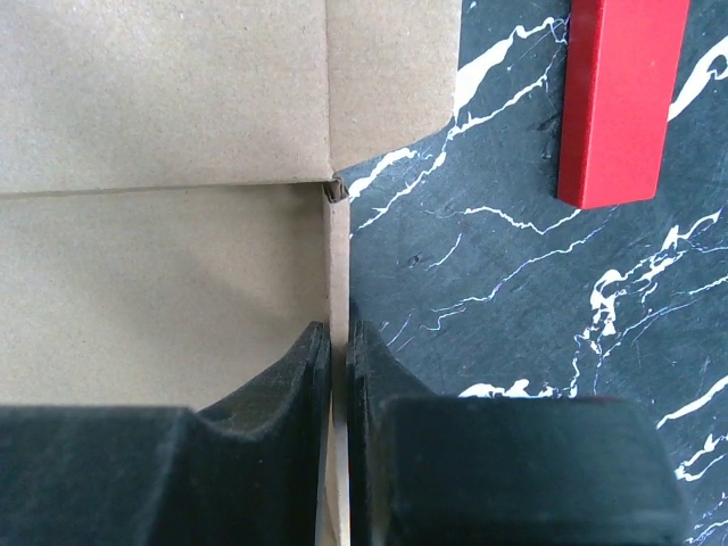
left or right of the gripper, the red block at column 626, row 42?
right
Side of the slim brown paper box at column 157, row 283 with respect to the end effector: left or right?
left
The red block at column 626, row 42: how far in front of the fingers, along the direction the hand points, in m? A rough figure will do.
0.05
